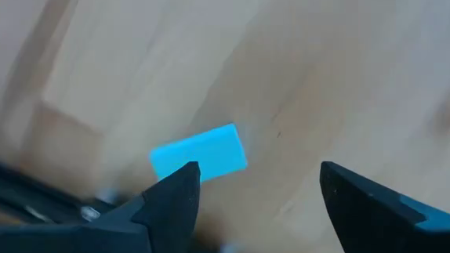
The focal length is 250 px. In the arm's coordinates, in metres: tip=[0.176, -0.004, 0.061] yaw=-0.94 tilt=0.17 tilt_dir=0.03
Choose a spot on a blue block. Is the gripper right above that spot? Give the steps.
Blue block: at (199, 153)
Where the gripper would land: (240, 138)
Error right in the image ≈ -0.029 m
Error up in the image ≈ -0.010 m
Image right, in the arm's axes = (cos(yaw), sin(yaw)) = (cos(-0.94), sin(-0.94)) = (0.590, -0.808)
Image up, in the arm's axes = (-sin(yaw), cos(yaw)) = (0.808, 0.590)
Move = error right * image right + error up * image up = -0.029 * (0.590, -0.808) + (-0.010) * (0.808, 0.590) = (-0.025, 0.018) m
Target = tip + move = (0.176, -0.004) + (-0.025, 0.018) = (0.151, 0.014) m
Distance to move = sqrt((-0.025)^2 + 0.018^2) = 0.031 m
Lined up (within 0.02 m)? 0.031 >= 0.02, so no
